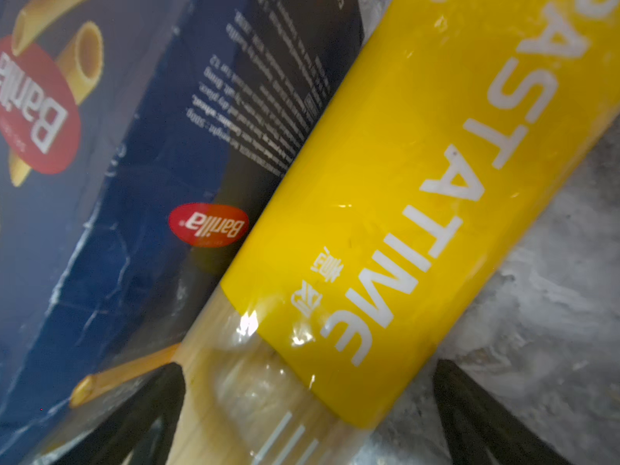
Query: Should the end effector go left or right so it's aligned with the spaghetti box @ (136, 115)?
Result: left
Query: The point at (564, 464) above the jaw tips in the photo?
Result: no
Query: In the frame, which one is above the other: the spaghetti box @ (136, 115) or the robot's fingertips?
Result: the spaghetti box @ (136, 115)
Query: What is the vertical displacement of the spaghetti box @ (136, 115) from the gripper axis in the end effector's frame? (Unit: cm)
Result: 8.2 centimetres up
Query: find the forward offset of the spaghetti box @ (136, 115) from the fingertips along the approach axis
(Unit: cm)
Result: 0.7 centimetres
